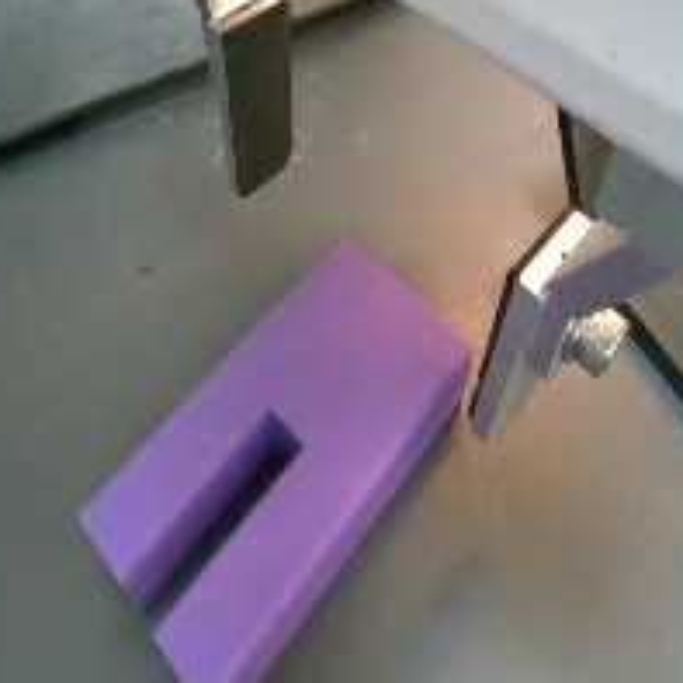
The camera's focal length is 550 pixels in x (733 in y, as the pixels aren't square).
The z-distance from the camera to pixel <594, 171> is 18.6 cm.
The z-distance from the camera to pixel <667, 39> is 5.9 cm.
The z-distance from the camera to pixel <632, 487> is 15.8 cm.
